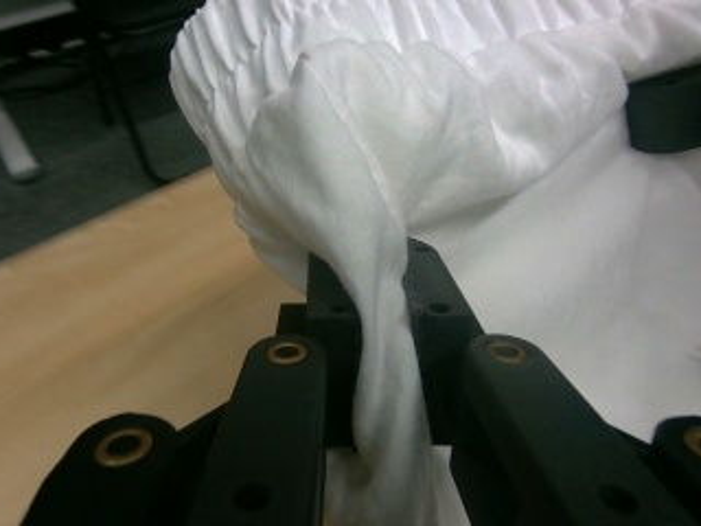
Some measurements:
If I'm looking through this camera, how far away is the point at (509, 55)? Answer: 13.4cm
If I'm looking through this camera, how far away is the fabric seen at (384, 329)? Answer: 8.2cm
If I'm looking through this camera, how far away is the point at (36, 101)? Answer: 157.7cm
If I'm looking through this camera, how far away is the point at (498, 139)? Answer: 12.5cm
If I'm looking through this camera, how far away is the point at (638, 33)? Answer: 14.5cm
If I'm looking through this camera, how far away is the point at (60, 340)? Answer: 29.4cm
